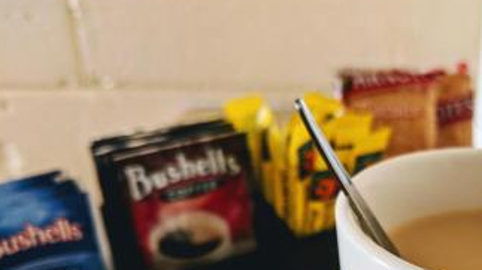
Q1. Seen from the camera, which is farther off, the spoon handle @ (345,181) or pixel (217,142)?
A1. pixel (217,142)

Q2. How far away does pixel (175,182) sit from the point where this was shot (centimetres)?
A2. 36.2 centimeters

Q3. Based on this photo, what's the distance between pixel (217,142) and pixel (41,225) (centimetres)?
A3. 7.1 centimeters

